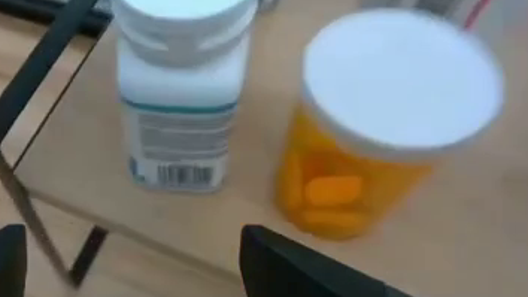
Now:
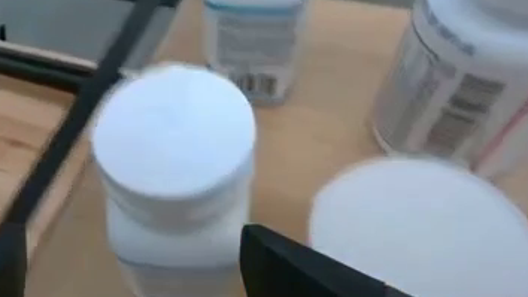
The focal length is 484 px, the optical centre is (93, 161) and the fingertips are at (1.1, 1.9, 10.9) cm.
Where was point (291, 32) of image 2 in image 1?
out of view
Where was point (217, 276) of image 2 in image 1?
[214, 120]
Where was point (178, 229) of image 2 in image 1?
[183, 61]
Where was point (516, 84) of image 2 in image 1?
out of view
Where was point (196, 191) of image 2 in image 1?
[203, 15]
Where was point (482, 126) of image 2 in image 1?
[456, 8]
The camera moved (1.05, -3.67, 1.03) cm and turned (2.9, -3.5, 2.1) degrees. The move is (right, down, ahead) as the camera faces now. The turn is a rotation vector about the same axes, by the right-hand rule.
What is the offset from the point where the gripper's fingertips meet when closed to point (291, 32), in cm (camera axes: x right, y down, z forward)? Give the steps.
Match in image 1: out of view, so can't triangulate
Depth ≈ 17.9 cm
Right of the camera = (x − centre x) × depth ÷ focal length = (291 − 93) × 17.9 ÷ 484 = 7.3 cm
Down from the camera = (y − centre y) × depth ÷ focal length = (32 − 161) × 17.9 ÷ 484 = -4.8 cm
Offset = (right, down, depth) − fingertips = (7.3, -4.8, 17.9) − (1.1, 1.9, 10.9) = (6.2, -6.7, 7.0) cm
Between the fingers? no
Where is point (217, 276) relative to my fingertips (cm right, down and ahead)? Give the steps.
Match in image 1: (214, 120)
Lens distortion: small
With the camera's turn undone = (214, 120) rotated by (-2.9, 3.5, -2.1) degrees = (244, 139)
Parallax in y = 139 − 276 = -137 px
Pixels from centre = 139 − 161 = -22 px
Depth = (focal length × move down − pixels from centre × move ahead) ÷ parallax = (484 × (-3.67) − (-22) × 1.03) ÷ (-137) = (-1776.28 − (-22.66)) ÷ (-137) = -1753.62 ÷ (-137) = 12.8 cm
Right of the camera = (x − centre x) × depth ÷ focal length = (217 − 93) × 12.8 ÷ 484 = 3.3 cm
Down from the camera = (y − centre y) × depth ÷ focal length = (276 − 161) × 12.8 ÷ 484 = 3.0 cm
Offset = (right, down, depth) − fingertips = (3.3, 3.0, 12.8) − (1.1, 1.9, 10.9) = (2.2, 1.1, 1.9) cm
Between the fingers? maybe
